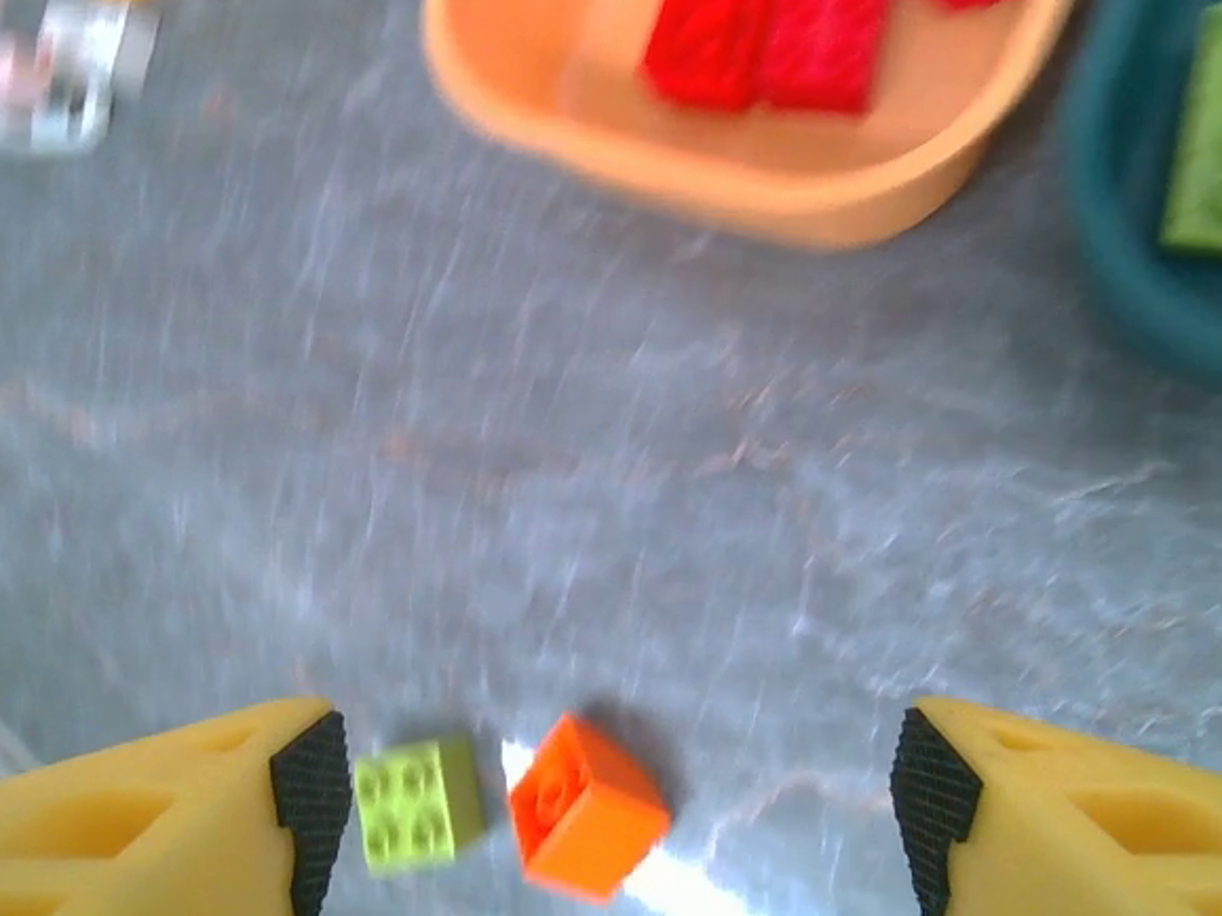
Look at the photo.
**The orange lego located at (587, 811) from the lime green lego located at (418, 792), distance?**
2.2 inches

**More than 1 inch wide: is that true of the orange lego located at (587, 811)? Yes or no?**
yes

